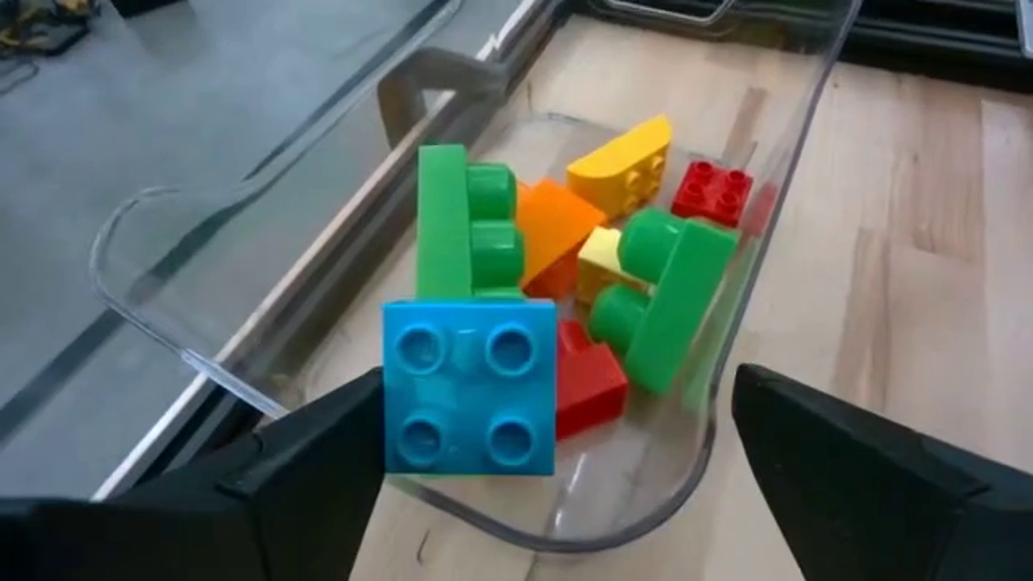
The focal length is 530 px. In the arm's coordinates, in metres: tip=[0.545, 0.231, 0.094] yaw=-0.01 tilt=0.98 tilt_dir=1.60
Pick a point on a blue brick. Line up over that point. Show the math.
Blue brick: pixel (470, 389)
Spot straight below the gripper: (569, 386)
Gap right in the picture ≈ -0.019 m
Gap up in the picture ≈ -0.006 m
Picture right, in the arm's axes = (cos(yaw), sin(yaw)) = (cos(-0.01), sin(-0.01)) = (1.000, -0.010)
Picture up, in the arm's axes = (-sin(yaw), cos(yaw)) = (0.010, 1.000)
Move = gap right × picture right + gap up × picture up = -0.019 × (1.000, -0.010) + (-0.006) × (0.010, 1.000) = (-0.019, -0.006) m
New position = tip + move = (0.545, 0.231) + (-0.019, -0.006) = (0.526, 0.225) m
Length of the move = √((-0.019)² + (-0.006)²) = 0.01992 m
Already lined up (within 0.02 m)? 0.01992 < 0.02, so yes
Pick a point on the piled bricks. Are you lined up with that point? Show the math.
Piled bricks: pixel (622, 257)
Spot straight below the gripper: (569, 386)
Gap right in the picture ≈ 0.024 m
Gap up in the picture ≈ 0.075 m
Picture right, in the arm's axes = (cos(yaw), sin(yaw)) = (cos(-0.01), sin(-0.01)) = (1.000, -0.010)
Picture up, in the arm's axes = (-sin(yaw), cos(yaw)) = (0.010, 1.000)
Move = gap right × picture right + gap up × picture up = 0.024 × (1.000, -0.010) + 0.075 × (0.010, 1.000) = (0.025, 0.075) m
New position = tip + move = (0.545, 0.231) + (0.025, 0.075) = (0.570, 0.306) m
Length of the move = √(0.025² + 0.075²) = 0.079 m
Lined up (within 0.02 m)? 0.079 ≥ 0.02, so no
